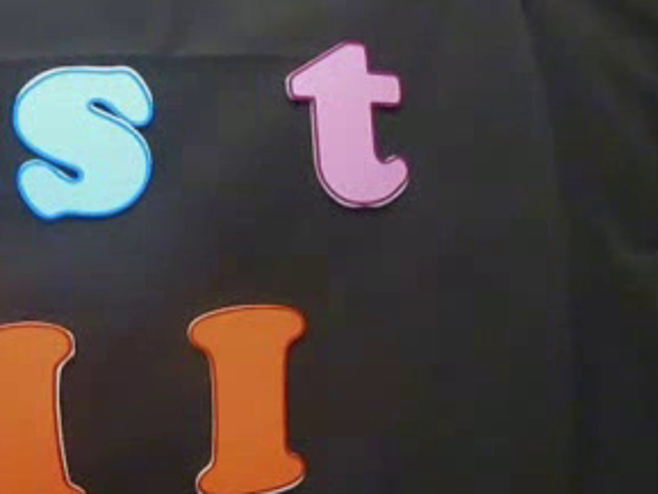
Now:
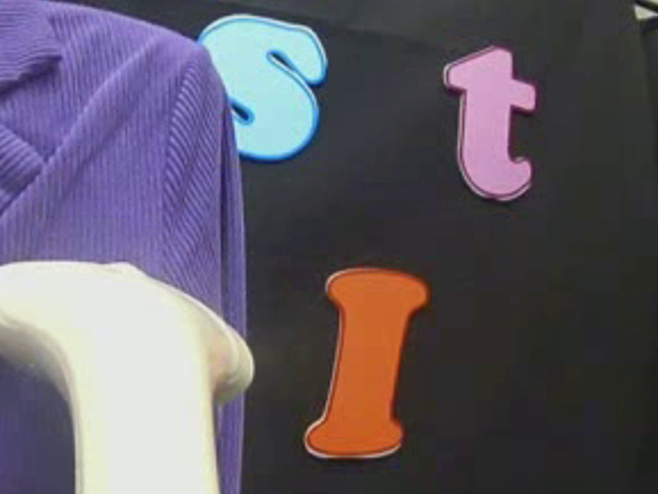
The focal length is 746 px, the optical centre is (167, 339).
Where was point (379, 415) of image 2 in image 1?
[273, 451]
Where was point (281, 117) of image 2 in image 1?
[112, 168]
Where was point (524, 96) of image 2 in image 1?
[386, 90]
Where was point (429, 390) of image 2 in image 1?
[325, 418]
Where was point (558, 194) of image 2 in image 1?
[442, 187]
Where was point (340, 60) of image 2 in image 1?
[168, 94]
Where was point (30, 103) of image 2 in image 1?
out of view
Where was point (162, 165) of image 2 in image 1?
out of view
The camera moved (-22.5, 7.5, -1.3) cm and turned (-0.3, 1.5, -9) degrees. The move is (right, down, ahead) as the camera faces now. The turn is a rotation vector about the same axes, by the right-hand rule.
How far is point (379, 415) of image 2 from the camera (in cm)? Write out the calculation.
Match in image 1: (273, 451)
Lens distortion: too large to triangulate
Depth by eye ≈ 109.0 cm
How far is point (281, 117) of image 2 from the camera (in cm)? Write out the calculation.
Match in image 1: (112, 168)
Lens distortion: too large to triangulate
Depth by eye ≈ 101.8 cm
